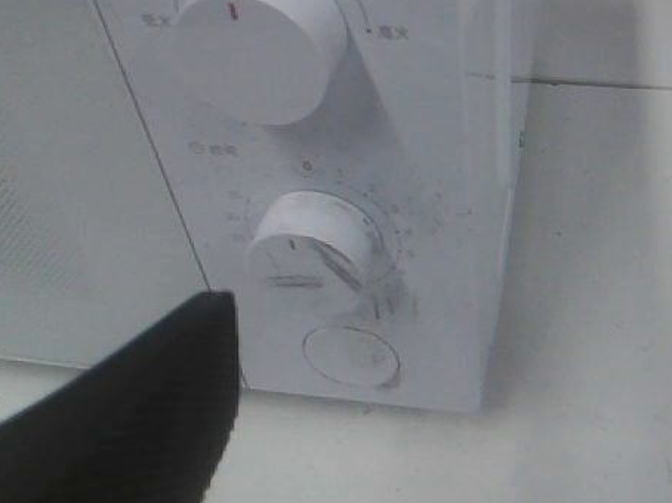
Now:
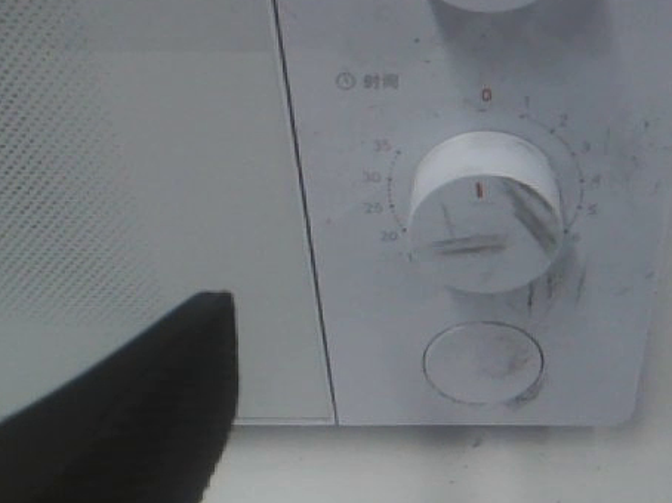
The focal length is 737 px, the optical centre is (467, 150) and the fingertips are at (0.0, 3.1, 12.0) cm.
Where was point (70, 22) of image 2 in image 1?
out of view
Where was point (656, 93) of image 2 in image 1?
[441, 174]
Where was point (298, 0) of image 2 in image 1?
[148, 90]
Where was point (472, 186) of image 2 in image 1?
[286, 241]
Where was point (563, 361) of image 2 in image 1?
[414, 361]
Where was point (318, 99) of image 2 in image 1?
[179, 159]
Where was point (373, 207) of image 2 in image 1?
[238, 238]
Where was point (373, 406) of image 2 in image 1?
[274, 377]
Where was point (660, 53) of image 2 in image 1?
[437, 146]
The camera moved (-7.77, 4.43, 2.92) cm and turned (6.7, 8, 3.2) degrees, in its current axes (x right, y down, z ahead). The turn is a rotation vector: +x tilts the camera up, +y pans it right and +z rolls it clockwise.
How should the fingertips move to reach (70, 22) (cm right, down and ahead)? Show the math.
In image 1: out of view, so can't triangulate
Depth ≈ 16.3 cm
Right of the camera = (x − centre x) × depth ÷ focal length = (70 − 467) × 16.3 ÷ 737 = -8.8 cm
Down from the camera = (y − centre y) × depth ÷ focal length = (22 − 150) × 16.3 ÷ 737 = -2.8 cm
Offset = (right, down, depth) − fingertips = (-8.8, -2.8, 16.3) − (0.0, 3.1, 12.0) = (-8.8, -5.9, 4.3) cm
Between the fingers? no
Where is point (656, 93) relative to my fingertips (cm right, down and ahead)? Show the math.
In image 1: (441, 174)
Lens distortion: small
Without the rotation = (441, 174) rotated by (-6.7, -8, -3.2) degrees = (340, 266)
Shift in x = 340 − 656 = -316 px
Pixels from centre = 340 − 467 = -127 px
Depth = (focal length × move right − pixels from centre × move ahead) ÷ shift = (737 × (-7.77) − (-127) × 2.92) ÷ (-316) = (-5726.49 − (-370.84)) ÷ (-316) = -5355.65 ÷ (-316) = 16.9 cm
Right of the camera = (x − centre x) × depth ÷ focal length = (656 − 467) × 16.9 ÷ 737 = 4.3 cm
Down from the camera = (y − centre y) × depth ÷ focal length = (93 − 150) × 16.9 ÷ 737 = -1.3 cm
Offset = (right, down, depth) − fingertips = (4.3, -1.3, 16.9) − (0.0, 3.1, 12.0) = (4.3, -4.4, 4.9) cm
Between the fingers? no
